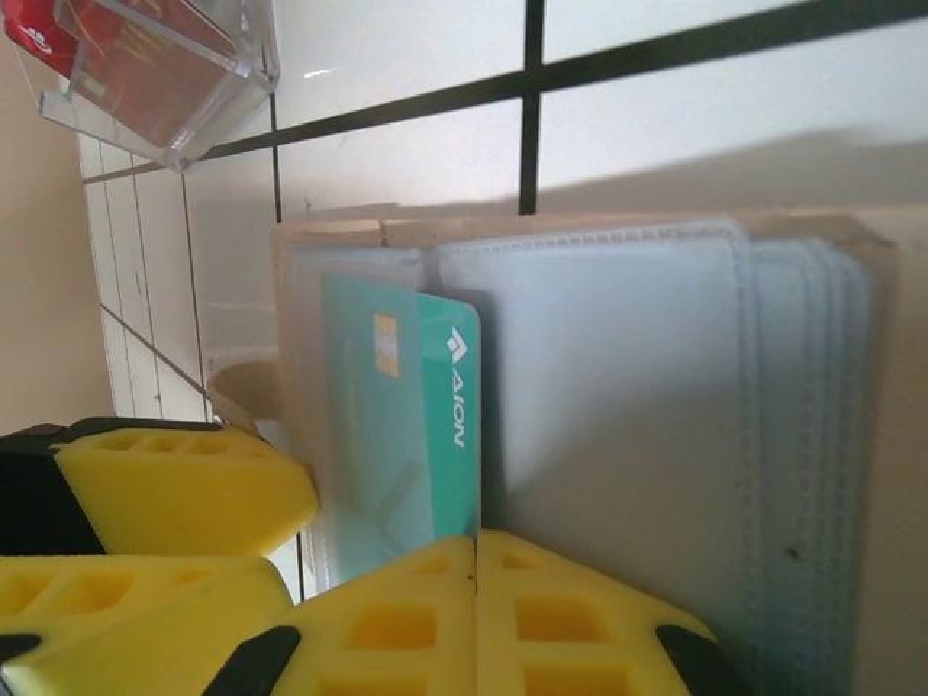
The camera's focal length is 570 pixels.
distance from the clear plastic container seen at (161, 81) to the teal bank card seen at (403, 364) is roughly 13.3 centimeters
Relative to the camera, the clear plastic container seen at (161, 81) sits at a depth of 16.7 centimeters.
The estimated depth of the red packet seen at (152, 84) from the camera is 17.0 centimeters.
